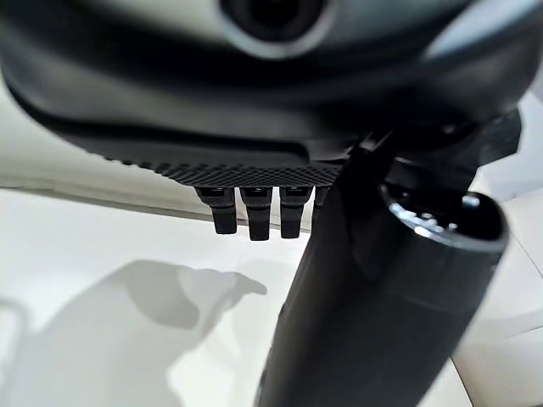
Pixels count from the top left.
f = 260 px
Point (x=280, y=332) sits 9.5 centimeters from the camera.
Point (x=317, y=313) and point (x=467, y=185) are 5.2 centimeters apart.
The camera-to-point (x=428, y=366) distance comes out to 7.0 centimeters.
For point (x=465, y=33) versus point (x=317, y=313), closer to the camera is point (x=465, y=33).
